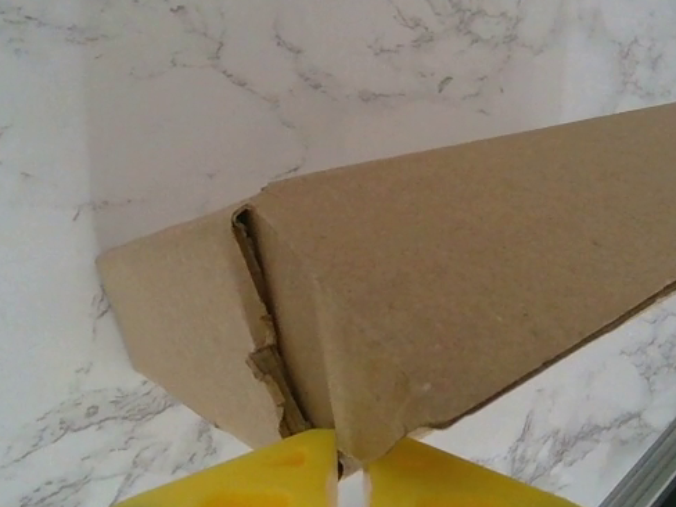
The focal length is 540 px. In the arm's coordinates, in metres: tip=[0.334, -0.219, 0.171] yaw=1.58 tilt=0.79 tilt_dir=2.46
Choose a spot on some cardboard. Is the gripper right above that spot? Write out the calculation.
Cardboard: pixel (373, 298)
Spot straight below the gripper: (260, 422)
Gap right in the picture ≈ -0.006 m (as if seen from straight overhead; perspective puts the point's pixel right of the landing spot)
Gap up in the picture ≈ 0.028 m
Picture right, in the arm's axes = (cos(yaw), sin(yaw)) = (cos(1.58), sin(1.58)) = (-0.009, 1.000)
Picture up, in the arm's axes = (-sin(yaw), cos(yaw)) = (-1.000, -0.009)
Move = gap right × picture right + gap up × picture up = -0.006 × (-0.009, 1.000) + 0.028 × (-1.000, -0.009) = (-0.028, -0.006) m
Goal = tip + move = (0.334, -0.219) + (-0.028, -0.006) = (0.306, -0.225) m
Distance to move = √((-0.028)² + (-0.006)²) = 0.029 m
Lined up (within 0.02 m)? 0.029 ≥ 0.02, so no
